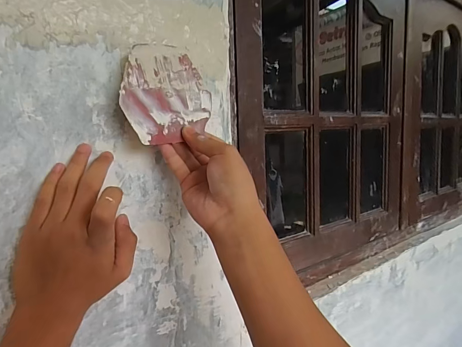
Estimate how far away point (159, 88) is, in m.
0.319
